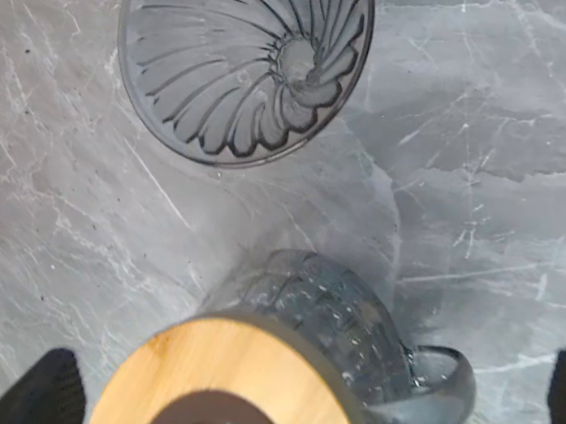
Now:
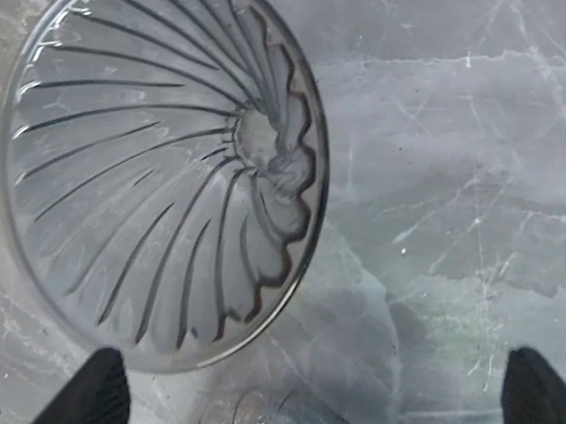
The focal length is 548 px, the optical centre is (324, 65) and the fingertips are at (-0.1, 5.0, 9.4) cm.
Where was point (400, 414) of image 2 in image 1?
[398, 280]
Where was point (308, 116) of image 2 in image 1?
[361, 28]
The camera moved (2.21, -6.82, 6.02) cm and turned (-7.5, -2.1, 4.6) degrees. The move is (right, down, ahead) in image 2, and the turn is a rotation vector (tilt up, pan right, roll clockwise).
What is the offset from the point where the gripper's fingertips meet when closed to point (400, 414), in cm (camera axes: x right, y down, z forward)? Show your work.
In image 1: (398, 280)
Lens distortion: small
Without the rotation = (398, 280) rotated by (7.5, 2.1, -4.6) degrees = (429, 195)
Parallax in y = 195 − 414 = -219 px
Pixels from centre = 195 − 65 = 130 px
Depth = (focal length × move down − pixels from centre × move ahead) / parallax = (548 × (-6.82) − 130 × 6.02) / (-219) = (-3737.36 − 782.6) / (-219) = -4519.96 / (-219) = 20.6 cm
Right of the camera ≈ 2.9 cm
Down from the camera ≈ 12.4 cm
From the fingertips = (right, down, depth) − fingertips = (2.9, 12.4, 20.6) − (-0.1, 5.0, 9.4) = (3.0, 7.4, 11.2) cm
Between the fingers? no
